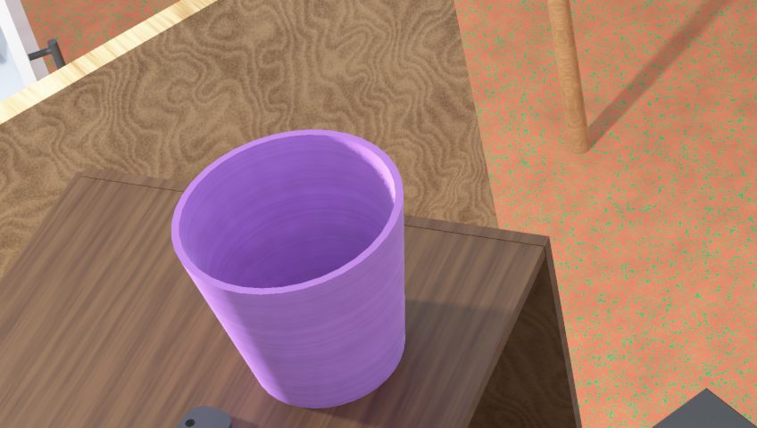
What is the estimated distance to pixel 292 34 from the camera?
1287 millimetres

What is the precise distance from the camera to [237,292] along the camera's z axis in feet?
2.16

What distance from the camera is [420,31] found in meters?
1.36

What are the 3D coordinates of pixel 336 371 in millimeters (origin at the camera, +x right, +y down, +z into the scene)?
(-16, 59, 696)

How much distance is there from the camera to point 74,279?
0.79 metres

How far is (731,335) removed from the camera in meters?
2.24

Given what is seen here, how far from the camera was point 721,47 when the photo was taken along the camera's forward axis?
2634mm

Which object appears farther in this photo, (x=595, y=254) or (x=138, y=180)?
(x=595, y=254)

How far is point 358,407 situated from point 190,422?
6.6cm

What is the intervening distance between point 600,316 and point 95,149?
1.18 m

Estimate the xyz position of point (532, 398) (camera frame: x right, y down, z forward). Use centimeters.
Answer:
(6.9, 8.2, 83.0)

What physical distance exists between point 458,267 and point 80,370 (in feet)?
0.52

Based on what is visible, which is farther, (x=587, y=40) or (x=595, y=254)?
(x=587, y=40)

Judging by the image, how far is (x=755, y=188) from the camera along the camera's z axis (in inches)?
95.11

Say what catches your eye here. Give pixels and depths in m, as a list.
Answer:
- cup (295,237): 0.739 m

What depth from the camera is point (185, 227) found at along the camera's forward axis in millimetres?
694

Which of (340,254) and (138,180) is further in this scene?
(138,180)

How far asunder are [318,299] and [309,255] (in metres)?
0.09
